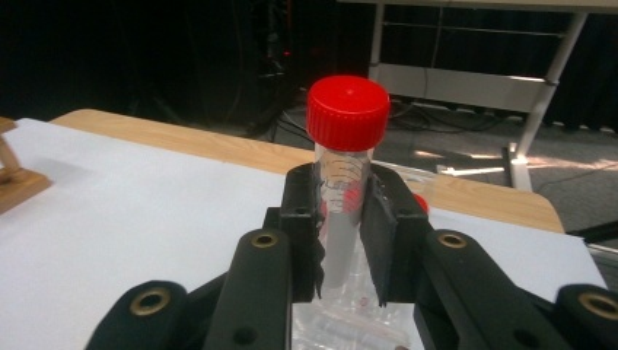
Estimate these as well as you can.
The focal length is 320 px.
Operator: Range to the tube near (343,212)? In feet, please.
Robot: 0.3 feet
Operator: whats closer to the camera the surface at (38,126) or the surface at (187,114)
Robot: the surface at (38,126)
Operator: In three-dimensional space, how far apart are the surface at (268,24) and the tube near (343,212)? In feet, please.
Robot: 6.8 feet
Operator: Not the pixel distance, the real one: how far is the surface at (143,16) from the surface at (497,48)? In feet, please.
Robot: 5.7 feet
Operator: What is the depth value of the surface at (143,16)? In feet, please.
Robot: 4.5 feet
Operator: Assess if the surface at (57,226) is at a larger distance from the camera than the surface at (497,48).
Robot: no
